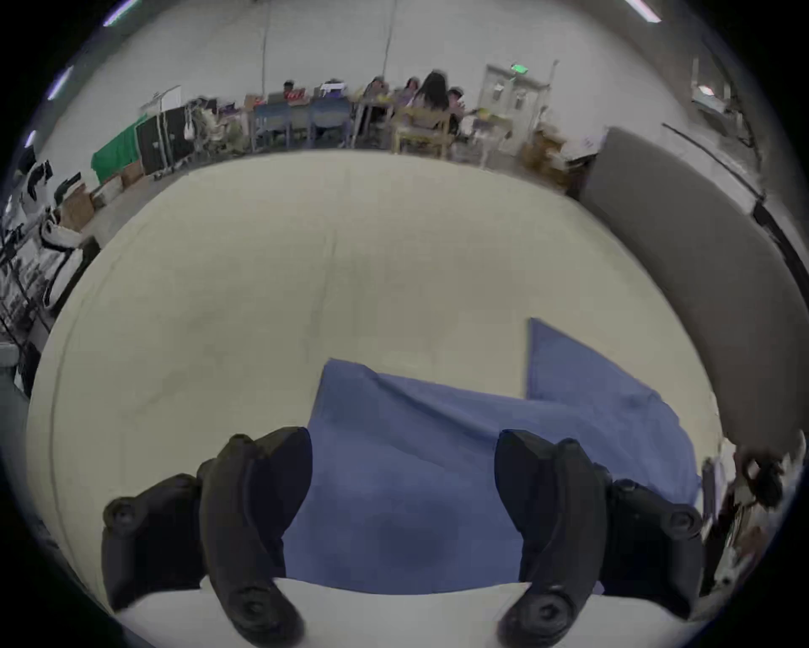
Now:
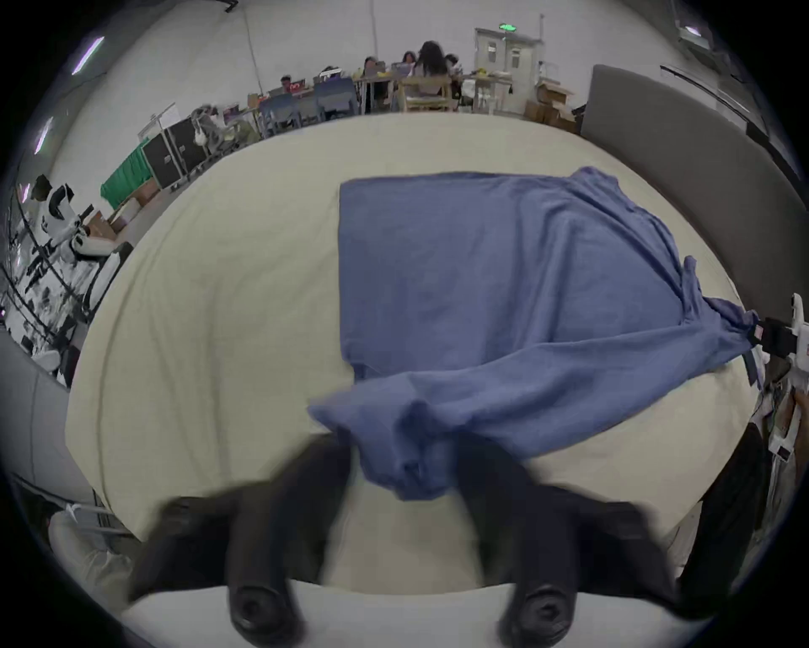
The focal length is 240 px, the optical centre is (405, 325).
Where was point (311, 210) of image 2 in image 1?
[218, 373]
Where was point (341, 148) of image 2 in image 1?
[294, 213]
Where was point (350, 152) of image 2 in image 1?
[301, 227]
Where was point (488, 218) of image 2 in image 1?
[463, 452]
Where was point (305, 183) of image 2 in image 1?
[226, 290]
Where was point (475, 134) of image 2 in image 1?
[470, 207]
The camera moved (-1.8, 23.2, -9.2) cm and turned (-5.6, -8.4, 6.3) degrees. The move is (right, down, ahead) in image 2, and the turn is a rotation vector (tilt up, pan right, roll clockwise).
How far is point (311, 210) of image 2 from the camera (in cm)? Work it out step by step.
Match in image 1: (218, 373)
Lens distortion: too large to triangulate
Estimated depth ≈ 33.3 cm
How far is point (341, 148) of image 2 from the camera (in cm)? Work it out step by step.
Match in image 1: (294, 213)
Lens distortion: too large to triangulate
Estimated depth ≈ 52.4 cm
